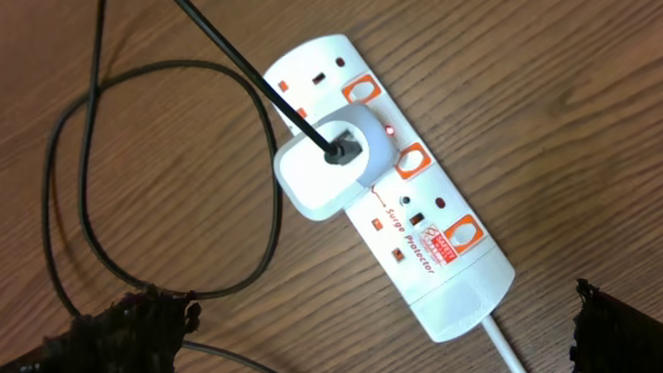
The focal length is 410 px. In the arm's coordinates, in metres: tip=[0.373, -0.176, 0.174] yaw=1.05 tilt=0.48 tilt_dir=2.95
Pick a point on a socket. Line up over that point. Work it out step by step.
Socket: at (416, 229)
Spot straight below the gripper: (425, 224)
Offset right in the image ≈ -0.005 m
Offset up in the image ≈ -0.003 m
Image right, in the arm's axes = (cos(yaw), sin(yaw)) = (cos(1.05), sin(1.05)) = (0.498, 0.867)
Image up, in the arm's axes = (-sin(yaw), cos(yaw)) = (-0.867, 0.498)
Move = offset right · image right + offset up · image up = -0.005 · (0.498, 0.867) + (-0.003) · (-0.867, 0.498) = (0.000, -0.006) m
Goal = tip + move = (0.373, -0.176) + (0.000, -0.006) = (0.373, -0.182) m
Distance to move = √(0.000² + (-0.006)²) = 0.006 m
Lined up to begin with (within 0.02 m)? 0.006 < 0.02, so yes
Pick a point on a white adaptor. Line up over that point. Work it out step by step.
White adaptor: at (325, 172)
Spot straight below the gripper: (425, 224)
Offset right in the image ≈ -0.052 m
Offset up in the image ≈ 0.031 m
Image right, in the arm's axes = (cos(yaw), sin(yaw)) = (cos(1.05), sin(1.05)) = (0.498, 0.867)
Image up, in the arm's axes = (-sin(yaw), cos(yaw)) = (-0.867, 0.498)
Move = offset right · image right + offset up · image up = -0.052 · (0.498, 0.867) + 0.031 · (-0.867, 0.498) = (-0.053, -0.030) m
Goal = tip + move = (0.373, -0.176) + (-0.053, -0.030) = (0.320, -0.206) m
Distance to move = √((-0.053)² + (-0.030)²) = 0.061 m
Lined up to begin with (within 0.02 m)? 0.061 ≥ 0.02, so no
